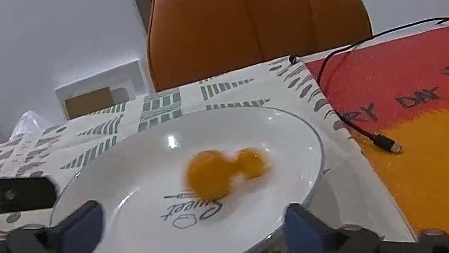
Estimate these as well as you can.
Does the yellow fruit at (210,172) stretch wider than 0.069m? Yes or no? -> No.
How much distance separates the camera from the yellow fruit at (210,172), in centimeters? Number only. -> 27.4
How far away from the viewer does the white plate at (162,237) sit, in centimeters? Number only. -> 26.1
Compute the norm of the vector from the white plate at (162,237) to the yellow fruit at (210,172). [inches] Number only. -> 2.3
